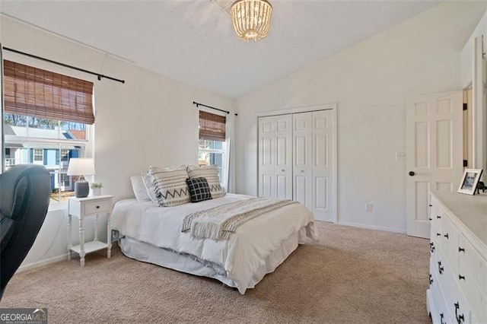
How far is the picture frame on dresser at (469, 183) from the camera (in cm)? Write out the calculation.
Edge pixels: (474, 168), (466, 194)
Actual size ≈ 20.4 cm
Apparent size = √((474 − 466)² + (194 − 168)²) = 27 px
Focal length ≈ 250 px
Depth = focal length × actual size ÷ apparent size = 250 × 20.4 ÷ 27 = 188.9 cm
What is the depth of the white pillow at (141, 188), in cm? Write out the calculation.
Edge pixels: (134, 175), (144, 201)
Actual size ≈ 36.1 cm
Apparent size = √((144 − 134)² + (201 − 175)²) = 28 px
Depth = focal length × actual size ÷ apparent size = 250 × 36.1 ÷ 28 = 322.3 cm
